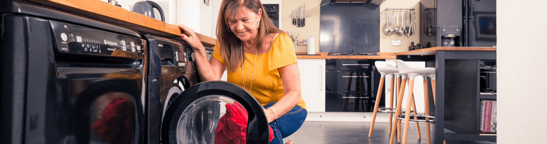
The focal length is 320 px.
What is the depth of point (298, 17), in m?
4.45
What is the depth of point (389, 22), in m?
4.39
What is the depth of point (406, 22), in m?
4.39
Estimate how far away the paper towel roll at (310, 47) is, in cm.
418.8
